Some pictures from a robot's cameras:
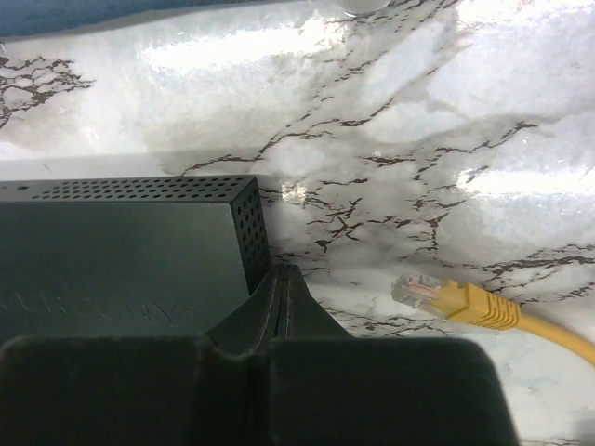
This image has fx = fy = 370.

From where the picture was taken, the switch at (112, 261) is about fourteen centimetres away.
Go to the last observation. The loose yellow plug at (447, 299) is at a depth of twelve centimetres.
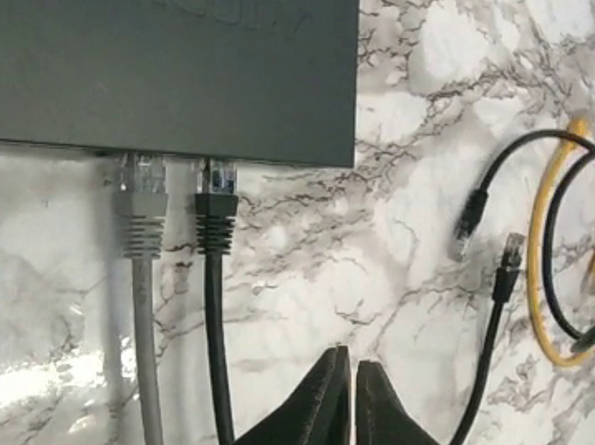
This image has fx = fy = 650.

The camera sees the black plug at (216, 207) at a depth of twenty-three centimetres.
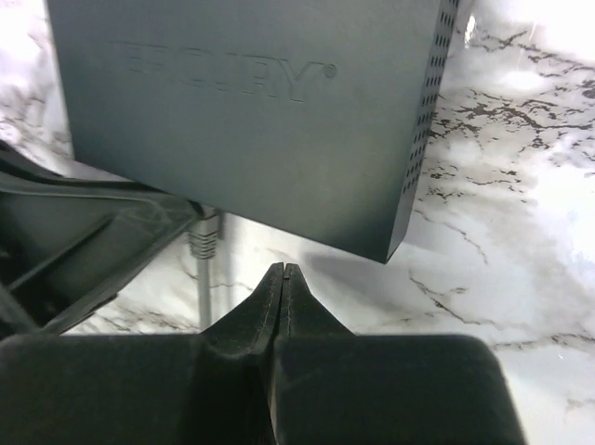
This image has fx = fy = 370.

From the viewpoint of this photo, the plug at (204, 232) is seventeen centimetres away.
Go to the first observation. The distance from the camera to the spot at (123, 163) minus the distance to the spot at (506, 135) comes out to four centimetres.
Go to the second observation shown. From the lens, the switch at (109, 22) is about twenty centimetres away.
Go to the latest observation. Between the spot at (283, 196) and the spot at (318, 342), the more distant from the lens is the spot at (283, 196).
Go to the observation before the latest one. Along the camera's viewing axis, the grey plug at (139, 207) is twenty-one centimetres out.
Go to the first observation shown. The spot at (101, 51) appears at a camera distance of thirteen centimetres.
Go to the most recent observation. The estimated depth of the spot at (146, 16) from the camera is twelve centimetres.
